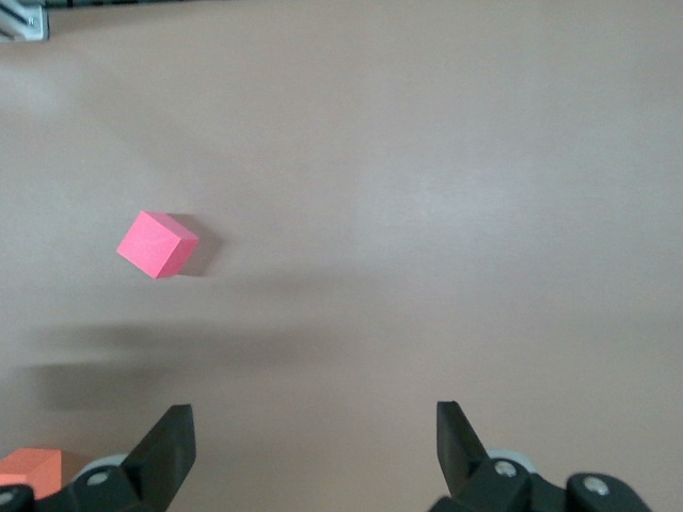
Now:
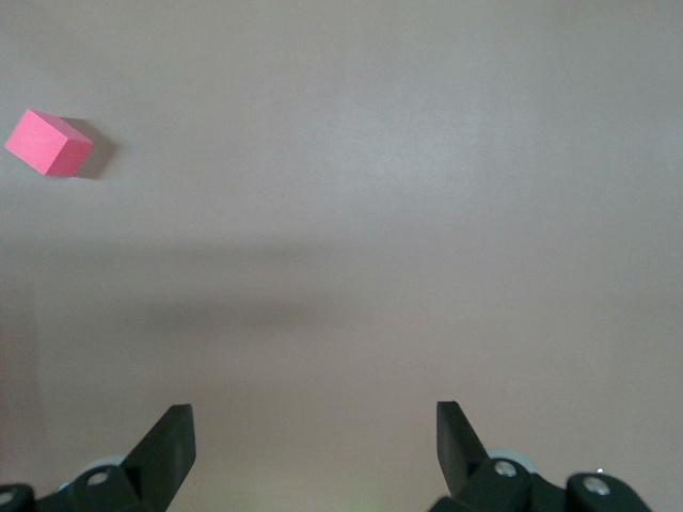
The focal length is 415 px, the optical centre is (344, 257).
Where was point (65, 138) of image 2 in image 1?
[176, 237]
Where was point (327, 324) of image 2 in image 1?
hidden
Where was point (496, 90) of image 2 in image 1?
[649, 159]
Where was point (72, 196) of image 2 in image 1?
[174, 295]
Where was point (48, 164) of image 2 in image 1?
[159, 268]
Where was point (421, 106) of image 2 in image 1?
[560, 181]
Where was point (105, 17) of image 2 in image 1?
[215, 109]
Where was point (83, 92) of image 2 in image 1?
[190, 185]
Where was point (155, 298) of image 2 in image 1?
[261, 405]
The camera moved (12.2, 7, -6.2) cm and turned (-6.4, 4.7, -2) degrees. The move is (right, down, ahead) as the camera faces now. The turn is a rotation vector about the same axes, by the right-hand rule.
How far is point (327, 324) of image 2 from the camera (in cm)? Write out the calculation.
Match in image 1: hidden, so can't triangulate
Depth by eye ≈ 63.0 cm
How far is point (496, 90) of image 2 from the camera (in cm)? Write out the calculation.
Match in image 1: (649, 159)
Lens distortion: small
With the camera's turn undone = (649, 159) rotated by (6.4, -4.7, 2) degrees = (612, 126)
Disparity in x = 612 - 496 = 116 px
Pixels from centre = 612 - 344 = 268 px
Depth = (focal length · move right - pixels from centre · move ahead) / disparity = (415 · 12.2 - 268 · (-6.2)) / 116 = (5063 - (-1661.6)) / 116 = 6724.6 / 116 = 58.0 cm
